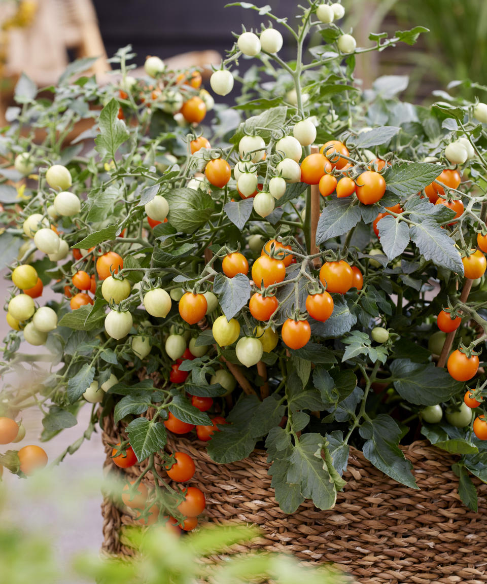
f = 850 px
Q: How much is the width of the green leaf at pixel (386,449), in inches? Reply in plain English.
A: The estimated width of the green leaf at pixel (386,449) is 1.5 in.
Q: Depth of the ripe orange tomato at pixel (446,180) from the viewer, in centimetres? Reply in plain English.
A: The range from the camera to the ripe orange tomato at pixel (446,180) is 77.8 cm.
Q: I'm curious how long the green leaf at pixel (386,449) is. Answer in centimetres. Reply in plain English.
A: The object referred to as the green leaf at pixel (386,449) is roughly 7.2 cm long.
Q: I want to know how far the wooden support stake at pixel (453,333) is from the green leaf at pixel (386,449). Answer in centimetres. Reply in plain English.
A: The actual distance between the wooden support stake at pixel (453,333) and the green leaf at pixel (386,449) is close to 12.9 cm.
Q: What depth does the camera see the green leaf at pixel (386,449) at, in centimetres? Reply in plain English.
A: The distance from the camera to the green leaf at pixel (386,449) is 76.1 cm.
